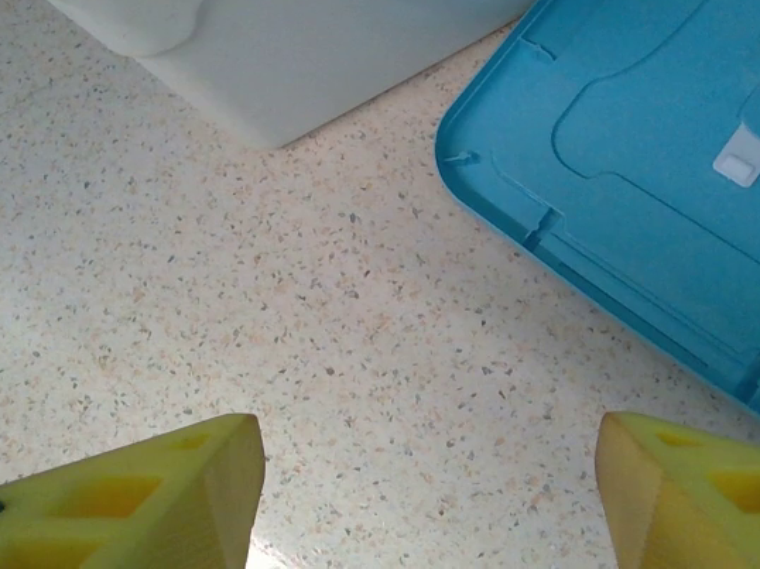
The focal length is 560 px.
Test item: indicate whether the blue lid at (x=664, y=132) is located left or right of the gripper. Pretty sure it's right.
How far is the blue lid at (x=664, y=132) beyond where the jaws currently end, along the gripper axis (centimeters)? Approximately 18.6 centimeters.
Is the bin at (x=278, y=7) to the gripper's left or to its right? Should be left.
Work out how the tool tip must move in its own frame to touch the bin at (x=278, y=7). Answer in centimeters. Move the gripper 5.3 centimeters left, 5.8 centimeters up and 14.5 centimeters forward.
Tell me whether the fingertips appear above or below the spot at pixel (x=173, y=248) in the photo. The fingertips appear below the spot at pixel (x=173, y=248) in the photo.
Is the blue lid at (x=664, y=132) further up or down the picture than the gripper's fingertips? In the picture, the blue lid at (x=664, y=132) appears further up.
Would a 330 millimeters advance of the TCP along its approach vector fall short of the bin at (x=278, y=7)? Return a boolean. False
